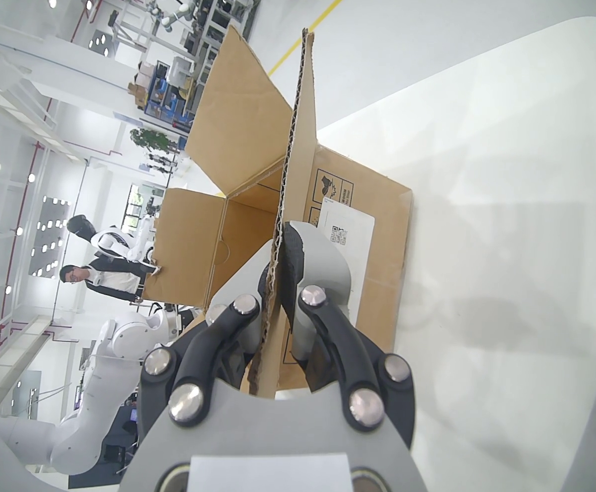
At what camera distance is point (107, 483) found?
332.4 centimetres

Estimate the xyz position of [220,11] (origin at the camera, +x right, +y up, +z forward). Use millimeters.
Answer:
(-1291, 3938, 3639)

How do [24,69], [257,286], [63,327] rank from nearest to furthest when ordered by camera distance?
[257,286], [24,69], [63,327]

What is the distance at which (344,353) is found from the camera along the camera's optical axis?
0.229 ft

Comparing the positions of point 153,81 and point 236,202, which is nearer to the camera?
point 236,202

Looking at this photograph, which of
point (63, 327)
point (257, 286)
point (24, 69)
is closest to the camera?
point (257, 286)

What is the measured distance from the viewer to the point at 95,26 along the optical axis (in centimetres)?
423.4

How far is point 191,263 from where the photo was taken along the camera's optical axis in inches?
17.59

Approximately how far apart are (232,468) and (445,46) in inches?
56.55

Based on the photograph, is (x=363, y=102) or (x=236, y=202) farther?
(x=363, y=102)

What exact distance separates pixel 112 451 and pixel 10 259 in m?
4.513

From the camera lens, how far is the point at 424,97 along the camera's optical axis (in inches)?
12.87

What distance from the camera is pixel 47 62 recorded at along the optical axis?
3692mm

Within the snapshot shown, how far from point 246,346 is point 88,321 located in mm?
7001

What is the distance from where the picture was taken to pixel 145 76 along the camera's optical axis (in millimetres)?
4253

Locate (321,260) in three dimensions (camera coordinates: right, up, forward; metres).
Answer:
(0.008, -0.006, 0.096)

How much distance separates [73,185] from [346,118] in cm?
785.7

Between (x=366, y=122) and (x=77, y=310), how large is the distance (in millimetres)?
7024

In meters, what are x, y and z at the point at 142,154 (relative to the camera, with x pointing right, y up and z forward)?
(-4.048, 2.361, 5.766)

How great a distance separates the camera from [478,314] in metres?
0.233

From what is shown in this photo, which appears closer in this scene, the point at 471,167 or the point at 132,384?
the point at 471,167

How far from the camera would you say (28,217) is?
4.661 metres

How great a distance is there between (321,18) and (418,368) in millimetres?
2667
